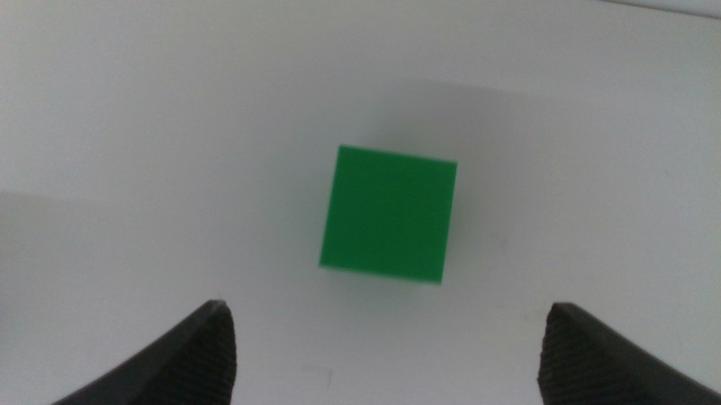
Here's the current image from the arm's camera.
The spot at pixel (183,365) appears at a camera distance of nine centimetres.
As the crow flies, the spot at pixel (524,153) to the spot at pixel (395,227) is ten centimetres.
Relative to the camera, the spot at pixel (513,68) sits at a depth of twenty-eight centimetres.
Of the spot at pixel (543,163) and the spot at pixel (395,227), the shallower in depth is the spot at pixel (395,227).
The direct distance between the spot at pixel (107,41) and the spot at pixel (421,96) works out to seventeen centimetres.
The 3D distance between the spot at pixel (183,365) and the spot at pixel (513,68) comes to twenty-four centimetres.
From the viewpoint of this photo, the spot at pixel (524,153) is twenty-seven centimetres away.
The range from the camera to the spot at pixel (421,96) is twenty-seven centimetres.
